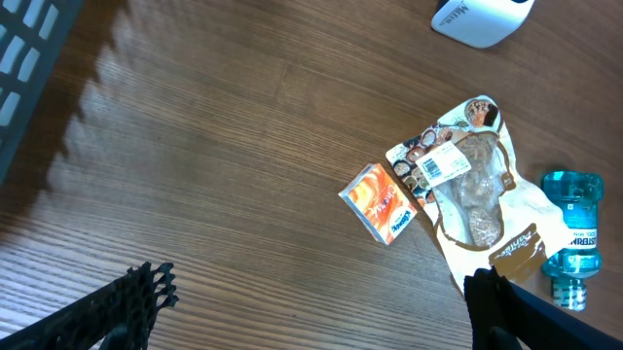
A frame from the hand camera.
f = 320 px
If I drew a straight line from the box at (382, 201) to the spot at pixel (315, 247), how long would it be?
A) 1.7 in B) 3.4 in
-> B) 3.4 in
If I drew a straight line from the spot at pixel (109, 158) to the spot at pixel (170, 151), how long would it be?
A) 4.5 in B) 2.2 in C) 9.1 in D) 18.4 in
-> B) 2.2 in
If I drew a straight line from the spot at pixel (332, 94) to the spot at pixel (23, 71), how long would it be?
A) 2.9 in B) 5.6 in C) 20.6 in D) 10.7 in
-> D) 10.7 in
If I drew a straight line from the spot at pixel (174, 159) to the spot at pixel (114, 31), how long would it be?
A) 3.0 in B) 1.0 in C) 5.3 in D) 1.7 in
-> C) 5.3 in
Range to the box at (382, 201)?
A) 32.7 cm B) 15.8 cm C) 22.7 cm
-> A) 32.7 cm
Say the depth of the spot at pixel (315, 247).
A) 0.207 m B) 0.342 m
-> B) 0.342 m
